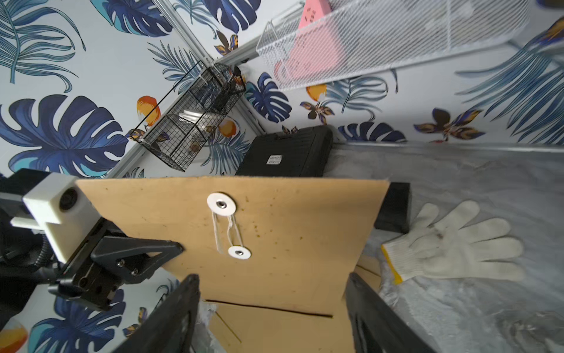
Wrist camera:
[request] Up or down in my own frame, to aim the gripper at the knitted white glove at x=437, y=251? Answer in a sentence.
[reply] In the tool frame, the vertical direction toward the knitted white glove at x=437, y=251 is down.
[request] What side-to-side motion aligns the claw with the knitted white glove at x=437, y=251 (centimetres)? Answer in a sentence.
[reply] Measured left/right from the fingertips, the knitted white glove at x=437, y=251 sits 32.2 cm to the right.
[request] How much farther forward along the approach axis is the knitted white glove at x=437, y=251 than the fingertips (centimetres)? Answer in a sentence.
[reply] Counting only the direction the gripper points, the knitted white glove at x=437, y=251 is ahead of the jaw tips by 22.3 cm.
